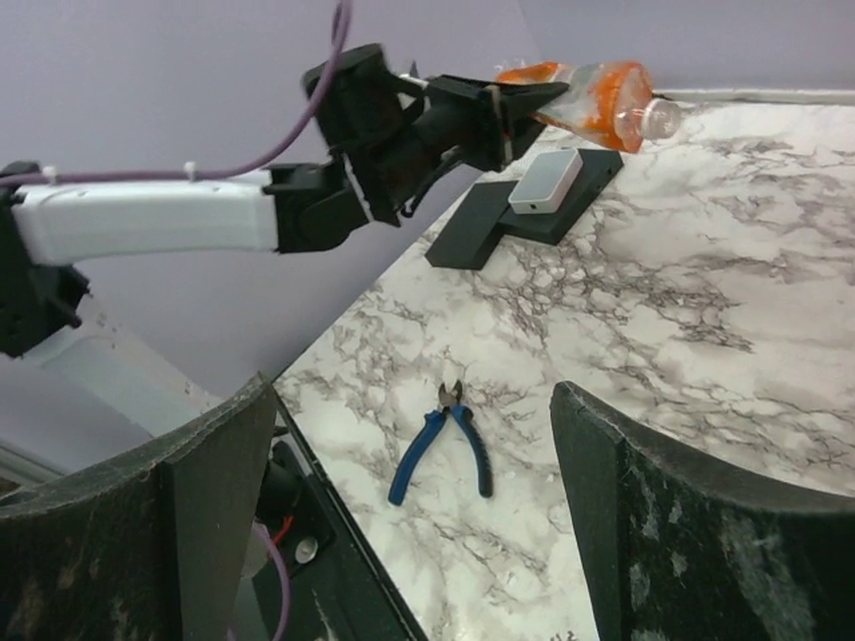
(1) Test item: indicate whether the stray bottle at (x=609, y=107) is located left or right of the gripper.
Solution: Right
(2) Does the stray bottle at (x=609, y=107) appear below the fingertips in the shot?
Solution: No
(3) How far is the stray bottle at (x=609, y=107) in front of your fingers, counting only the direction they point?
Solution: 312 millimetres
